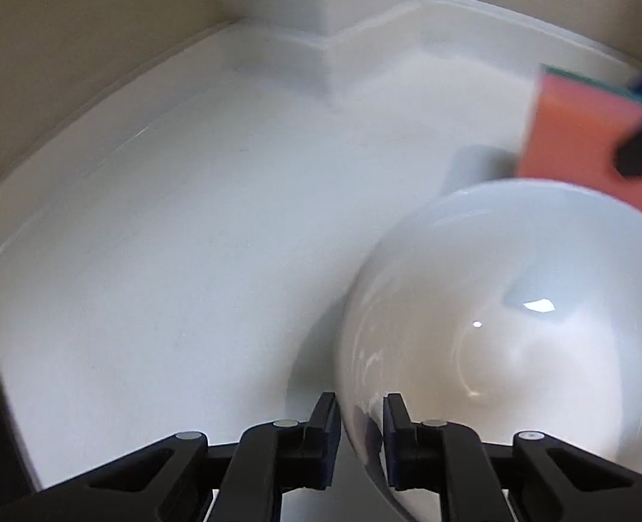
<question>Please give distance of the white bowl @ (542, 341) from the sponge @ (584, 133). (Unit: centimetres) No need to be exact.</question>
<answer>10</answer>
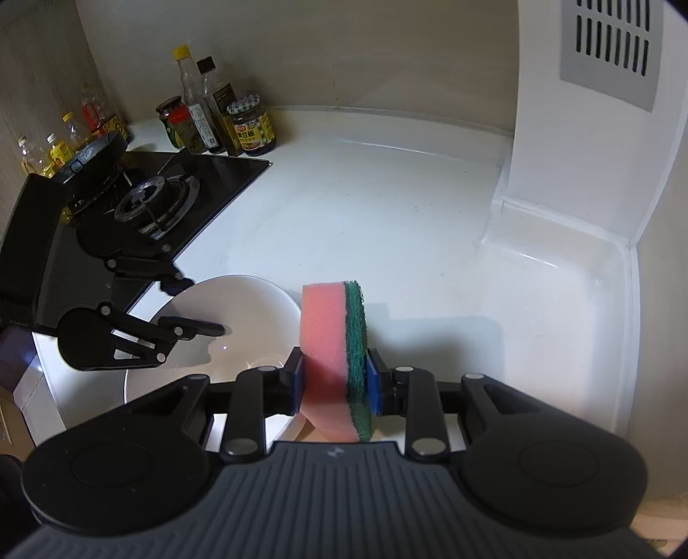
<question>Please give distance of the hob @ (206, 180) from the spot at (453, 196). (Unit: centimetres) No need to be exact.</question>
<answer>40</answer>
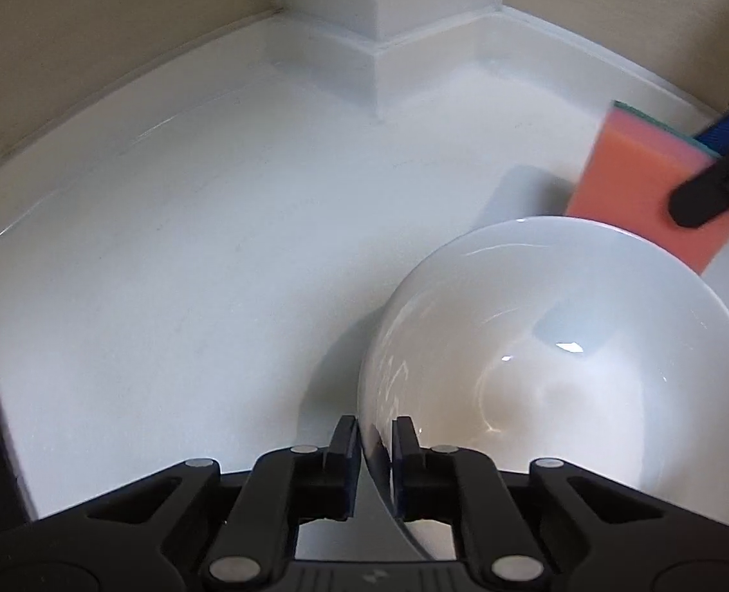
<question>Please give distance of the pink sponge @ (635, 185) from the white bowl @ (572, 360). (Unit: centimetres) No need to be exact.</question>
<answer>8</answer>
